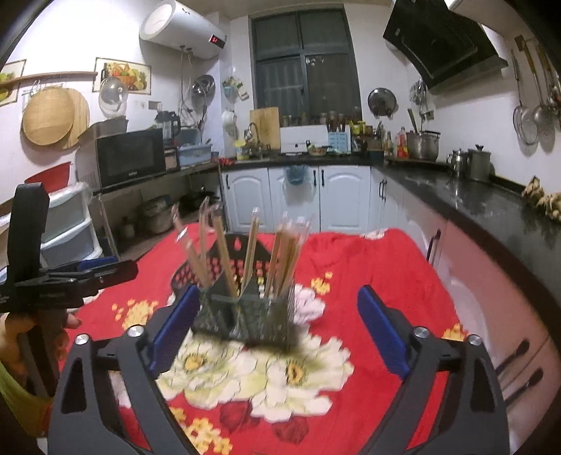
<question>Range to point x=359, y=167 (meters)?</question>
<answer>1.507 metres</answer>
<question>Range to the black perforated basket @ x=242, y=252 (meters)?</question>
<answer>0.321 metres</answer>
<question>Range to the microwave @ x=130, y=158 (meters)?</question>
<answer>0.848 metres</answer>
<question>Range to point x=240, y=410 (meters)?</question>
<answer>0.192 metres</answer>
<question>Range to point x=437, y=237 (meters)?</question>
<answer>0.445 metres</answer>
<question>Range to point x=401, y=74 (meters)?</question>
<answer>1.474 metres</answer>
